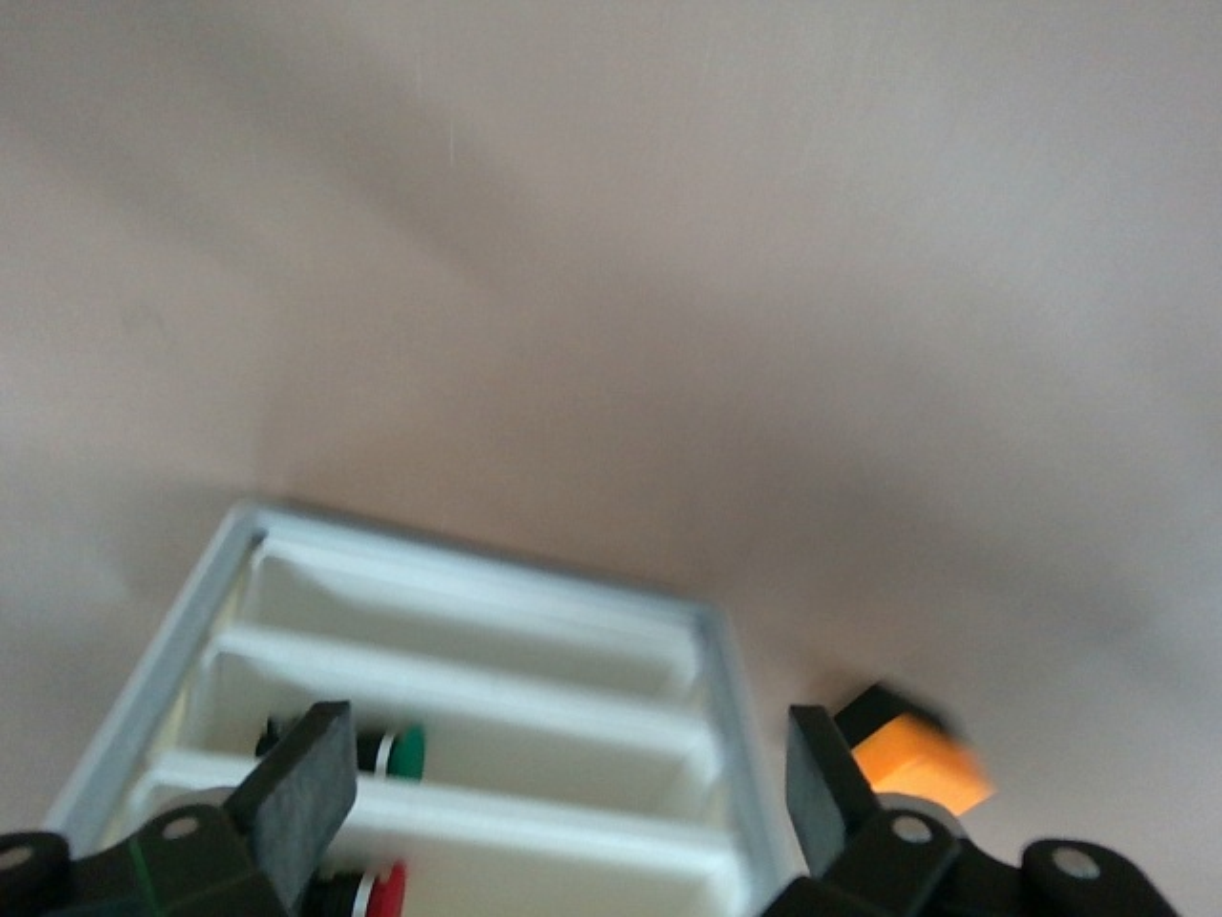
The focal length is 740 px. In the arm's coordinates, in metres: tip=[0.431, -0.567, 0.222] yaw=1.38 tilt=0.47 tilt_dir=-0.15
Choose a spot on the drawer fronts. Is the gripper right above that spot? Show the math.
Drawer fronts: at (478, 707)
Where the gripper would land: (580, 342)
Error right in the image ≈ -0.058 m
Error up in the image ≈ -0.158 m
Image right, in the arm's axes = (cos(yaw), sin(yaw)) = (cos(1.38), sin(1.38)) = (0.190, 0.982)
Image up, in the arm's axes = (-sin(yaw), cos(yaw)) = (-0.982, 0.190)
Move = error right × image right + error up × image up = -0.058 × (0.190, 0.982) + (-0.158) × (-0.982, 0.190) = (0.144, -0.087) m
New position = tip + move = (0.431, -0.567) + (0.144, -0.087) = (0.575, -0.654) m
Distance to move = √(0.144² + (-0.087)²) = 0.168 m
Lined up (within 0.02 m)? 0.168 ≥ 0.02, so no
